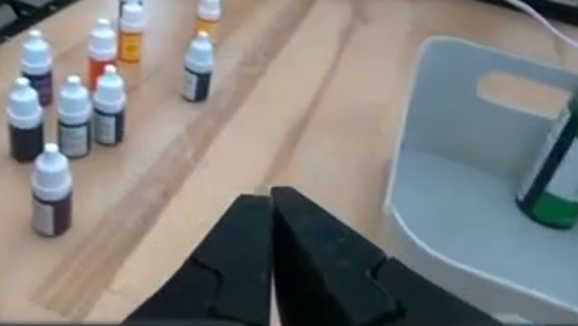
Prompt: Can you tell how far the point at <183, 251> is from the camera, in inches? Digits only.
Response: 11

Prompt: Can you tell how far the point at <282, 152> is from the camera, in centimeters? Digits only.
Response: 36

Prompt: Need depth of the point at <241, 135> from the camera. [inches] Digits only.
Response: 14

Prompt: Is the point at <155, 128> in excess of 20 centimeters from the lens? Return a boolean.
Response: True

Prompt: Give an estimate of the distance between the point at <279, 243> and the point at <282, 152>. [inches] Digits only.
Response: 11

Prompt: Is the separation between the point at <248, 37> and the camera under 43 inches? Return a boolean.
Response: True

